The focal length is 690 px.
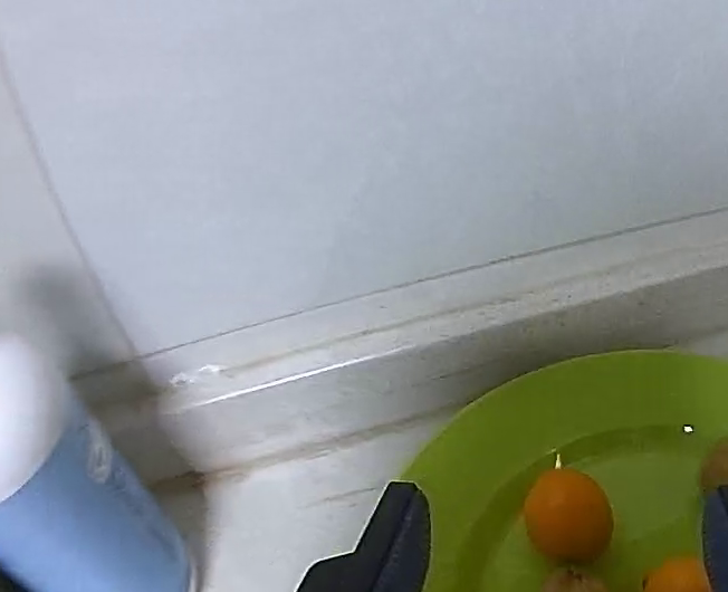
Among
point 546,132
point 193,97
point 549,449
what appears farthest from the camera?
point 549,449

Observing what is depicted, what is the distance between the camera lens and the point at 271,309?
10.67 inches

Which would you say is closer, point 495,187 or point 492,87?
point 492,87

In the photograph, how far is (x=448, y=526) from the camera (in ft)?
0.793

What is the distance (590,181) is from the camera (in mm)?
254

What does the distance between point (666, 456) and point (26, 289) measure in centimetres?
26.1

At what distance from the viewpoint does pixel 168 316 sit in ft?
0.866

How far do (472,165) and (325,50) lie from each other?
0.070 meters

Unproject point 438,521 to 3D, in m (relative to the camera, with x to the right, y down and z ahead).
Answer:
(0.025, 0.082, 0.243)

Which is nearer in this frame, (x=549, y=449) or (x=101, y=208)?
(x=101, y=208)

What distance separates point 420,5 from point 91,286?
154mm

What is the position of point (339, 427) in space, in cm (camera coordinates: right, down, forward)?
(-1.2, 5.6, 29.7)

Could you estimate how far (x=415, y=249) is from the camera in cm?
26.4

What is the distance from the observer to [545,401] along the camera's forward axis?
269 millimetres

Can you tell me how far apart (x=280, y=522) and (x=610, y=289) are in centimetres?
17.1

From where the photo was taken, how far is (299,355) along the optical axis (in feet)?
0.917

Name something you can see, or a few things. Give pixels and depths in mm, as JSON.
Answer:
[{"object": "white-and-blue pump bottle", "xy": [39, 461], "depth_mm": 176}]

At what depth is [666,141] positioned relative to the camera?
0.807 feet
